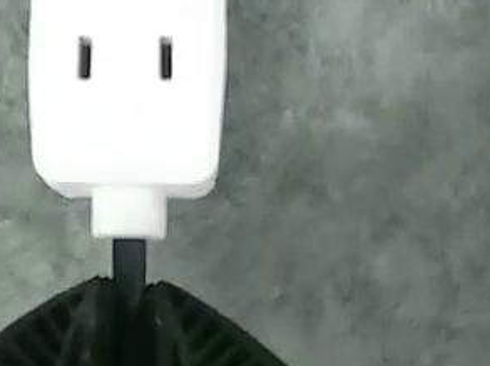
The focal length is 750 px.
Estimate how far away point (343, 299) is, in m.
0.16
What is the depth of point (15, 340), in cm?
10.7
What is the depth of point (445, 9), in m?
0.14
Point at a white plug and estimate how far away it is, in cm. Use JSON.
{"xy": [126, 30], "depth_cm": 11.1}
